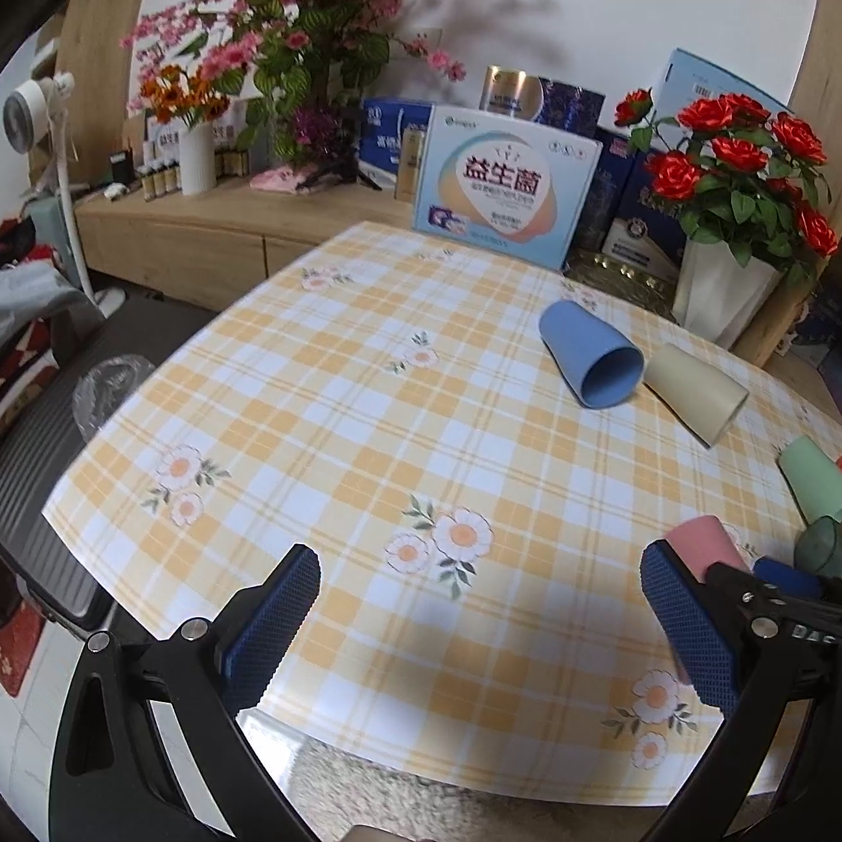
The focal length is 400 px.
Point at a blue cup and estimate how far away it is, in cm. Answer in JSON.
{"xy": [597, 355], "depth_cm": 31.6}
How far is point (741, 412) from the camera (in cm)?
43.0
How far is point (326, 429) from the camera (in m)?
0.282
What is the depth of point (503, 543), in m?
0.253
